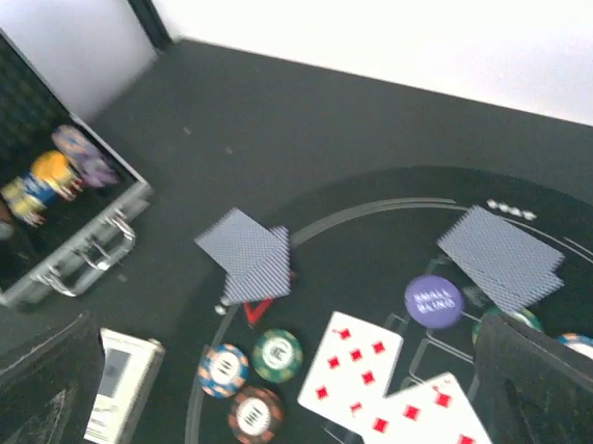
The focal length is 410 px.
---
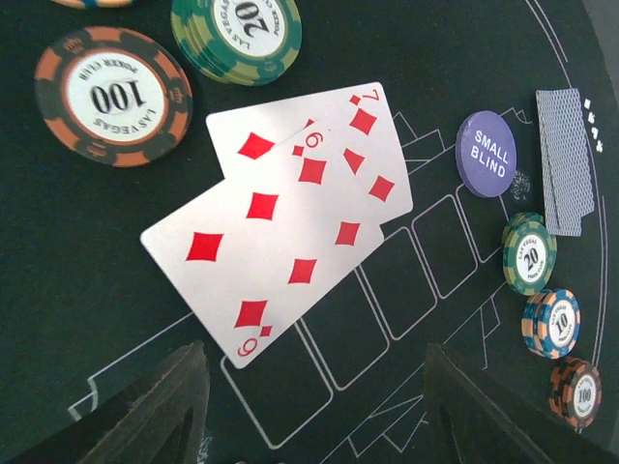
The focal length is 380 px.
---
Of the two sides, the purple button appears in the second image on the right.
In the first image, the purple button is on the right.
